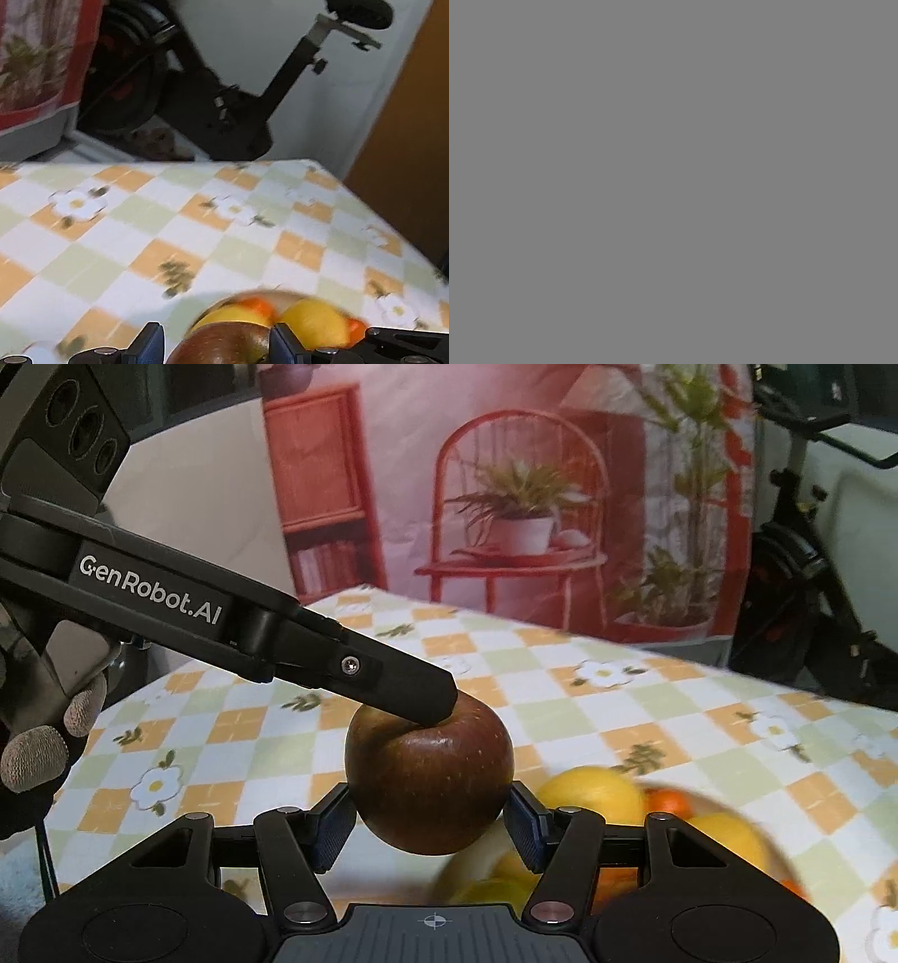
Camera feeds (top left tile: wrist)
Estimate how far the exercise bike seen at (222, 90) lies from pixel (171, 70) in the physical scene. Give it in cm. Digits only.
31.3
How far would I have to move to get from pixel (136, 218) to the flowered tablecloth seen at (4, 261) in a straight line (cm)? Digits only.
14.6
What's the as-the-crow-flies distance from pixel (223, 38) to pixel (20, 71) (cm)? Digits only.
76.1
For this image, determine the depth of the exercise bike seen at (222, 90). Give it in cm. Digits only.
109.7
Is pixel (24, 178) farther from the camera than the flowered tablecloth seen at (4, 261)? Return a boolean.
true
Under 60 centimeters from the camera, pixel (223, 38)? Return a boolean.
false
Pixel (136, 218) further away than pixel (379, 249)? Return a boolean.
false
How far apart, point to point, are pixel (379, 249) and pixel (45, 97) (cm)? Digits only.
103.3
